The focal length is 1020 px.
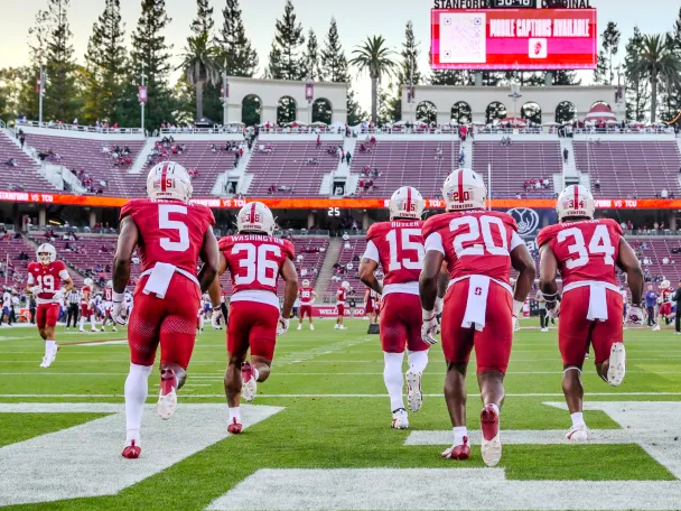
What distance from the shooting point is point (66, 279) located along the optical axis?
61.0 feet

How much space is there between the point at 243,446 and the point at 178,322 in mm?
1148

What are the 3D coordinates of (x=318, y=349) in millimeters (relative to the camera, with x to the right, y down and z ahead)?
(-522, 2248, 24551)

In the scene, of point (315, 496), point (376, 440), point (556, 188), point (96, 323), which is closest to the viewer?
point (315, 496)

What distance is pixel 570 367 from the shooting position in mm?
8912

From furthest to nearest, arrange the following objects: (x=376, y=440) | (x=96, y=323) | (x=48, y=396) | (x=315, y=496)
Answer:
(x=96, y=323) → (x=48, y=396) → (x=376, y=440) → (x=315, y=496)

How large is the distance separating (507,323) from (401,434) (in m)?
1.94

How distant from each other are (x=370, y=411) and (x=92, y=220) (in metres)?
60.1

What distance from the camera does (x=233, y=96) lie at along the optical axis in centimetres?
7972

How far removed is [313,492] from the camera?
603cm

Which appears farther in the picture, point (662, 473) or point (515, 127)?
point (515, 127)

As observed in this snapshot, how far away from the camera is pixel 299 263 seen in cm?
6304

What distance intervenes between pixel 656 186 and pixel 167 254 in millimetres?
62226

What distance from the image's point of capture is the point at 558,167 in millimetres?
68707

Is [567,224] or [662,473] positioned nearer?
[662,473]

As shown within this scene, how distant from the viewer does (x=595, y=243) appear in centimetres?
895

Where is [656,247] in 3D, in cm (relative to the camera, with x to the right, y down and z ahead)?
(1971, -52, 6272)

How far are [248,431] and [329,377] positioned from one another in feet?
22.1

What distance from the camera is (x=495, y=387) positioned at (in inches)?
288

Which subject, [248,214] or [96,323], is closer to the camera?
[248,214]

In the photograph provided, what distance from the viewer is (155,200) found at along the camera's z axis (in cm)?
821

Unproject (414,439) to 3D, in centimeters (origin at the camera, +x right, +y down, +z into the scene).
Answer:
(63, 155, 855)

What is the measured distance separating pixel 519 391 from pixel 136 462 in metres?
6.86
